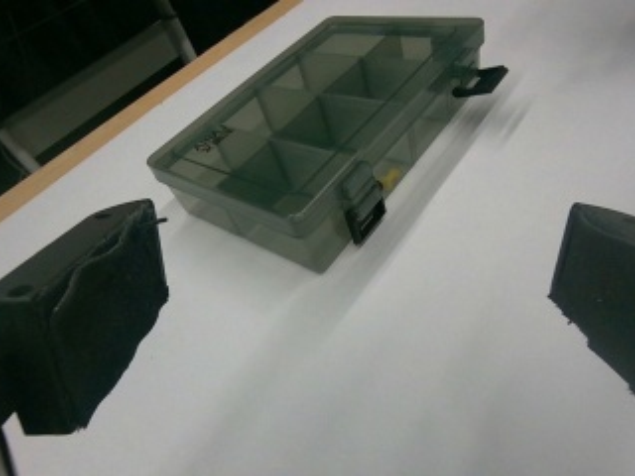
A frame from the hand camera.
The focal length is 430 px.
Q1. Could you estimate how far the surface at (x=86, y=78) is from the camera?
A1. 1.581 meters

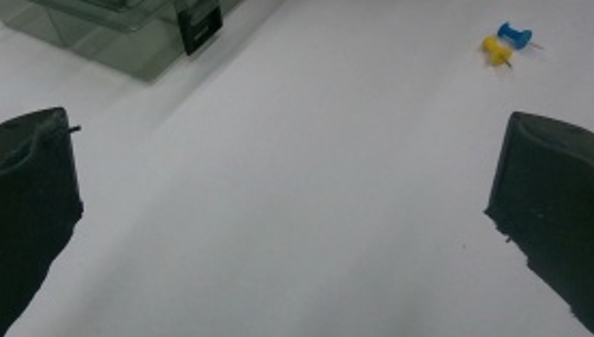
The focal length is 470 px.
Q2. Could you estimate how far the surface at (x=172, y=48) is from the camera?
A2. 0.225 meters

